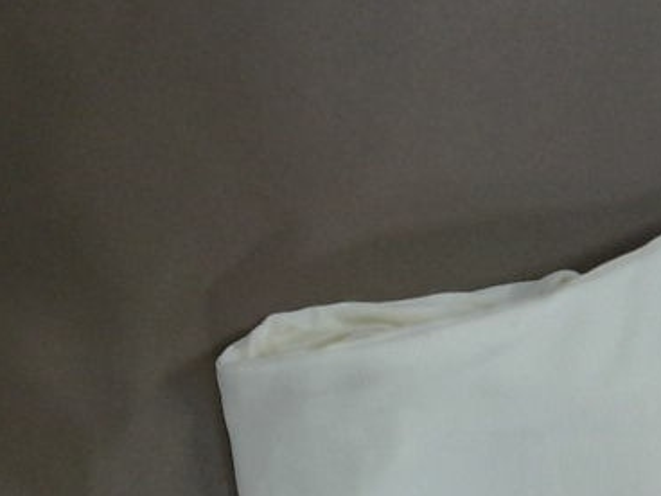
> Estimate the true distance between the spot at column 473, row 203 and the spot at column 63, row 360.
~106 mm
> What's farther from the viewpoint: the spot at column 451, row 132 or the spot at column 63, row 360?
the spot at column 451, row 132
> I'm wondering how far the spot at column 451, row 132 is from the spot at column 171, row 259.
~76 mm
